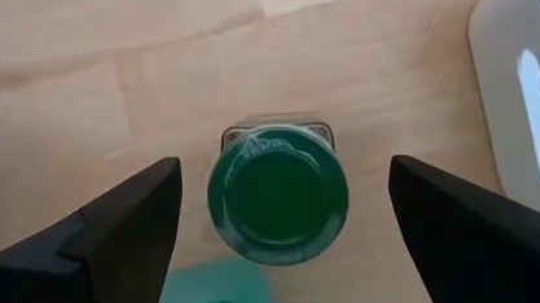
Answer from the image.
What's the approach distance from the fingertips to the green-lidded jar seen at (277, 195)? Measure in meters. A rough figure will do. Digits only.
Answer:
0.02
gripper cam: up or down to line up with the green-lidded jar seen at (277, 195)?
Answer:
down
